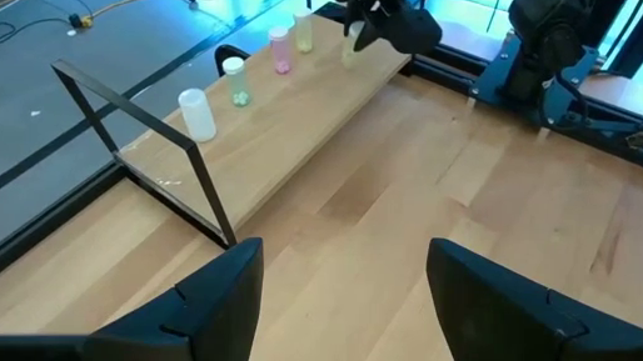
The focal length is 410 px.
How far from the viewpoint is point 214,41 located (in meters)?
2.253

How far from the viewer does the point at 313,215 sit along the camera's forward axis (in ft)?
1.602

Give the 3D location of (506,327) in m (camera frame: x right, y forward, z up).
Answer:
(0.032, 0.070, -0.026)

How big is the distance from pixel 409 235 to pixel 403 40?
8.55 inches

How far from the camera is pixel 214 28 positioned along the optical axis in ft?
7.693

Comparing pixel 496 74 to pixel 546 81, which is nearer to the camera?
pixel 546 81

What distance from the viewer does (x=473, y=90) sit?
1.944 feet

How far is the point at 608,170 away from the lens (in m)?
0.527

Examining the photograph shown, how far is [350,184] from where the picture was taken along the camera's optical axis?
0.517m

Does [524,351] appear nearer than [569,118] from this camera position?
Yes

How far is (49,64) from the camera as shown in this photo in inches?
84.91

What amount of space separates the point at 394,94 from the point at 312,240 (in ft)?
0.932

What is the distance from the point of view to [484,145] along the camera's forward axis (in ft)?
1.827

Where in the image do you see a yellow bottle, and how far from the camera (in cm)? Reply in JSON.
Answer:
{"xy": [304, 33], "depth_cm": 60.6}

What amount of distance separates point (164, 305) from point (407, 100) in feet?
1.928

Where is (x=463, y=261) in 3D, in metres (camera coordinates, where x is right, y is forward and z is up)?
(0.031, 0.090, -0.018)

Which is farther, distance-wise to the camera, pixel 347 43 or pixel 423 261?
pixel 347 43

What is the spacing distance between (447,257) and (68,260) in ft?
1.600
